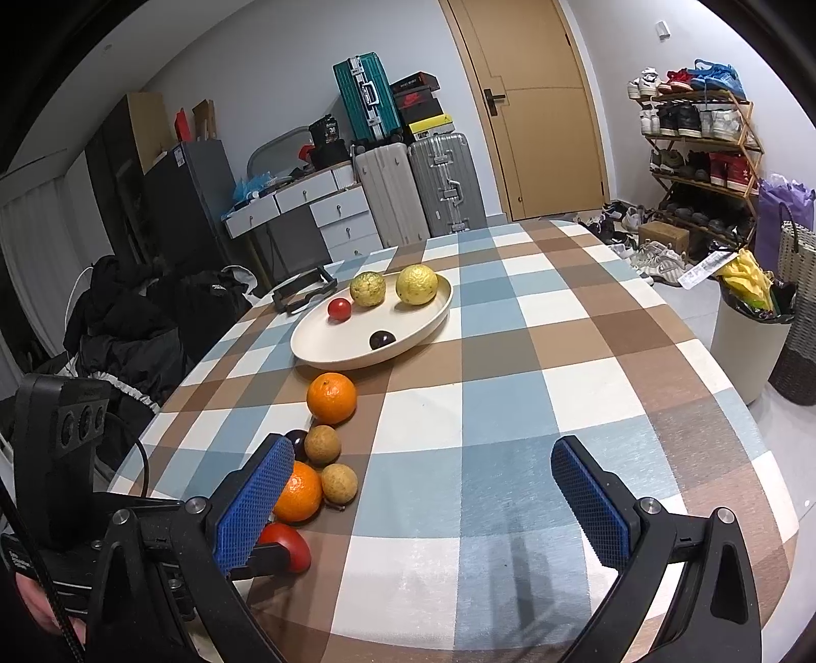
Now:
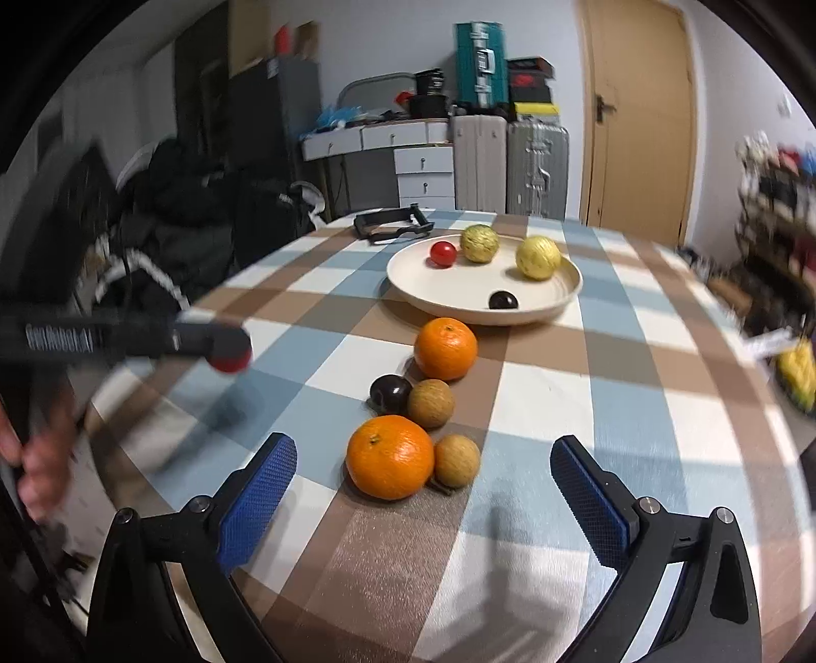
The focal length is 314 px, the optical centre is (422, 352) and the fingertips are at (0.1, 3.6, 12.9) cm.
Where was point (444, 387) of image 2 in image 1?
[327, 430]
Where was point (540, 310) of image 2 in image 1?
[412, 336]
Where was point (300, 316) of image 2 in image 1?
[237, 399]
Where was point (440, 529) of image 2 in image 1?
[337, 536]
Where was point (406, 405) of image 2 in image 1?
[304, 450]
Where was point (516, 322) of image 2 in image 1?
[395, 353]
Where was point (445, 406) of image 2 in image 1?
[328, 444]
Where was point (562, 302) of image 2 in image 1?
[433, 321]
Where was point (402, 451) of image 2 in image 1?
[292, 486]
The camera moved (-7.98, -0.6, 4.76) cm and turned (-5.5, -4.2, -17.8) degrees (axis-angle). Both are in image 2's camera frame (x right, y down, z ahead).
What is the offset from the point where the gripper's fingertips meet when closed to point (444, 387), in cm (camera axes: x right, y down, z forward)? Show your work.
Match in image 1: (327, 430)
Lens distortion: too large to triangulate
Depth ≈ 18.3 cm
Right of the camera = (x − centre x) × depth / focal length = (444 − 422) × 18.3 / 314 = 1.3 cm
Down from the camera = (y − centre y) × depth / focal length = (387 − 352) × 18.3 / 314 = 2.0 cm
Offset = (right, down, depth) − fingertips = (1.3, 2.0, 18.3) − (0.1, 3.6, 12.9) = (1.2, -1.6, 5.4) cm
Would closing now pinch that exact spot? no
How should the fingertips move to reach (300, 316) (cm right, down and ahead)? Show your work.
Match in image 1: (237, 399)
Lens distortion: too large to triangulate
Depth ≈ 30.8 cm
Right of the camera ≈ -12.8 cm
Down from the camera ≈ -3.8 cm
Offset = (right, down, depth) − fingertips = (-12.8, -3.8, 30.8) − (0.1, 3.6, 12.9) = (-12.9, -7.4, 17.9) cm
Would closing now pinch that exact spot? no
